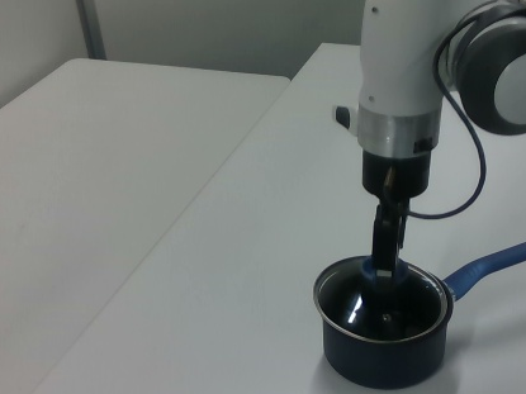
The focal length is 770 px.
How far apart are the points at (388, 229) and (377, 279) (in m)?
0.08
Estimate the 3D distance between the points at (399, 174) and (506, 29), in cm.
19.1
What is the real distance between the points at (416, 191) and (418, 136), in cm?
7.1
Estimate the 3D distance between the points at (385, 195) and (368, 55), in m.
0.16
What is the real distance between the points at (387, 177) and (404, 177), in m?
0.02
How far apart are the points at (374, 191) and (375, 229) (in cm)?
4.5
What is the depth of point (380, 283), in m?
0.88
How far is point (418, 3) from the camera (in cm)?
71.5
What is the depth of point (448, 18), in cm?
74.0
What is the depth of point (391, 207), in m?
0.84
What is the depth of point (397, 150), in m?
0.80
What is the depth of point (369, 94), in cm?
78.4
